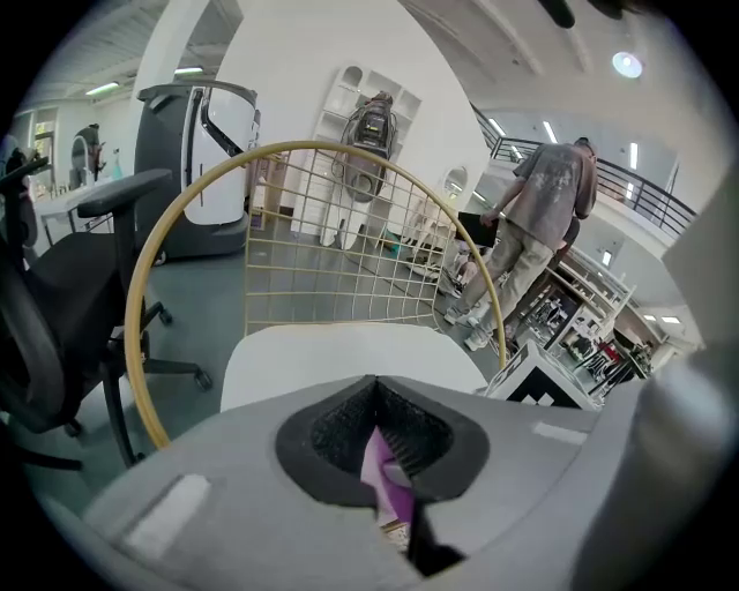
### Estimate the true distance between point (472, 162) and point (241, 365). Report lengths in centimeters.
Roughly 352.0 centimeters in a straight line.

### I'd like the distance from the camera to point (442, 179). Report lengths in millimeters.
Roughly 2237 millimeters from the viewpoint.

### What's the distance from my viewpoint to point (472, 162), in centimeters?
The camera is 222.8 centimeters from point (472, 162).

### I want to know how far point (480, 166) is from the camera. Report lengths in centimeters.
Maybe 234.0 centimeters.

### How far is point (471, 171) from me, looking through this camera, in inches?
I'd say 92.2 inches.

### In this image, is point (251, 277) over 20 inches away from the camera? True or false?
true

